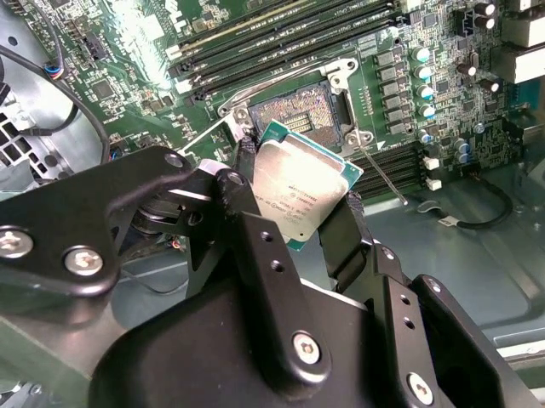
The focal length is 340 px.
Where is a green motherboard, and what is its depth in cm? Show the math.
Position in the image: (157, 67)
Edge pixels: (81, 98), (530, 98)
Span in pixels = 530 - 81 = 449 px
True span ≈ 31.7 cm
Depth = focal length × true span / span in pixels = 340 × 31.7 / 449 = 24.0 cm
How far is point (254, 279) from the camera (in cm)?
7.4
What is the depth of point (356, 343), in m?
0.080
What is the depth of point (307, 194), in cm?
14.7
